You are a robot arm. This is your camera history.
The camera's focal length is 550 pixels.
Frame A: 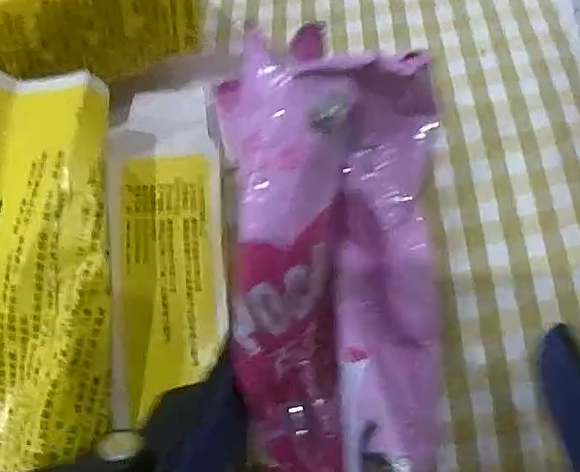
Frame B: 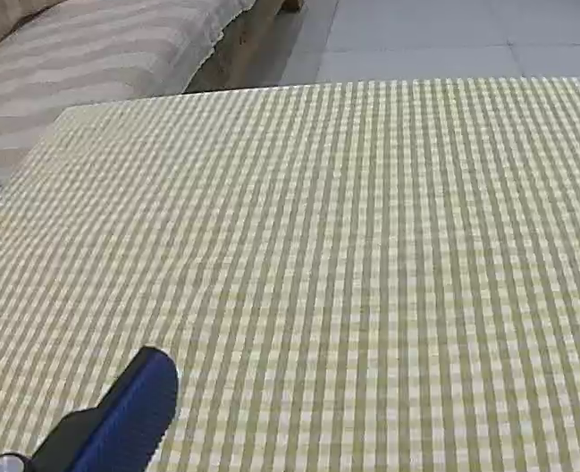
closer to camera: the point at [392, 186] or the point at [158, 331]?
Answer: The point at [158, 331]
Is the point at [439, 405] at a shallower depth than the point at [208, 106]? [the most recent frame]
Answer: Yes
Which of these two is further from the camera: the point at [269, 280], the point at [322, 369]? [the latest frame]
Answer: The point at [269, 280]
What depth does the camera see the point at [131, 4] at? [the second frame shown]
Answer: ~109.9 centimetres
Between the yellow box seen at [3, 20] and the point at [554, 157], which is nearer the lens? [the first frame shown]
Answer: The yellow box seen at [3, 20]
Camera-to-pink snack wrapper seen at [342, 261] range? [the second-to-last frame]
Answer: ~10.3 centimetres
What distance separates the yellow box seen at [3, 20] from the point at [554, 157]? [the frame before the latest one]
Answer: ~14.9 centimetres
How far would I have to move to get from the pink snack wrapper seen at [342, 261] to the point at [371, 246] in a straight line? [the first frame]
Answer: ~0.6 centimetres
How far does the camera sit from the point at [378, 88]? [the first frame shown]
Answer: ~10.7 centimetres
